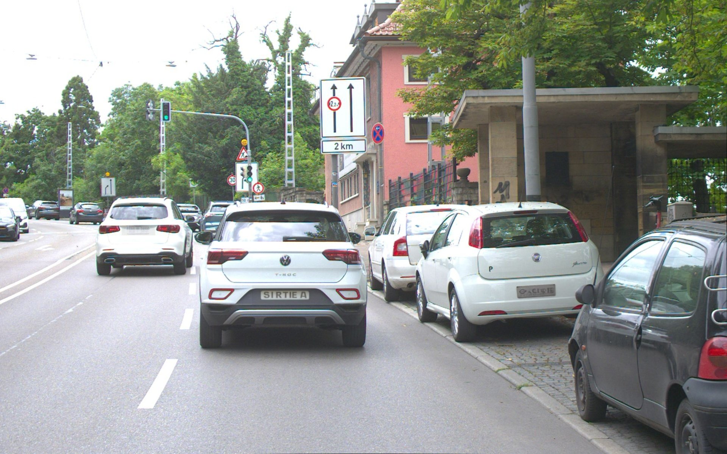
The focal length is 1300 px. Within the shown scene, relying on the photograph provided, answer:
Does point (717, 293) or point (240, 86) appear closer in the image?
point (717, 293)

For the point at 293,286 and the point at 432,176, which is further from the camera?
the point at 432,176

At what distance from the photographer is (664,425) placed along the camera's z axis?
760 centimetres

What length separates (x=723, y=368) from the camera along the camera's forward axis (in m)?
6.40

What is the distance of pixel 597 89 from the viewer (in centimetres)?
3010

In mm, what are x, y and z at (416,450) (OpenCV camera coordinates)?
(357, 1465, 8371)

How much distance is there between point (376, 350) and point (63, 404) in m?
3.99

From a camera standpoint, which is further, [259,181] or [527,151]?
[259,181]

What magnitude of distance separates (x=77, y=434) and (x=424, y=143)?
3371cm

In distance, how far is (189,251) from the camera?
2655cm

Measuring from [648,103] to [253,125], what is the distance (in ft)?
169

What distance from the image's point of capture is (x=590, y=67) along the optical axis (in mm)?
28019

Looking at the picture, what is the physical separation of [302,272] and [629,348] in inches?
206

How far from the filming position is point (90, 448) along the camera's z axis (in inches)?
327

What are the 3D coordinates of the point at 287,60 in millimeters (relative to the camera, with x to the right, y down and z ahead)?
(-4457, -9689, 78169)

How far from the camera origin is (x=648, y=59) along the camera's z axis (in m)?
32.4

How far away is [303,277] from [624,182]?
16.8m

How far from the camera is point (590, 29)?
28.2 m

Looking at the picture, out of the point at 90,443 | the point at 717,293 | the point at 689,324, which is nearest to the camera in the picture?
the point at 717,293

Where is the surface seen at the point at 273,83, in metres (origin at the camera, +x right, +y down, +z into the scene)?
(-5.24, -8.26, 77.23)

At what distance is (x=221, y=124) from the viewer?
253ft

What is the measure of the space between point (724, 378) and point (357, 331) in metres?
6.57

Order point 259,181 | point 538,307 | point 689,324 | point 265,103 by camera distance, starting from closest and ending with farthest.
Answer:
point 689,324
point 538,307
point 259,181
point 265,103
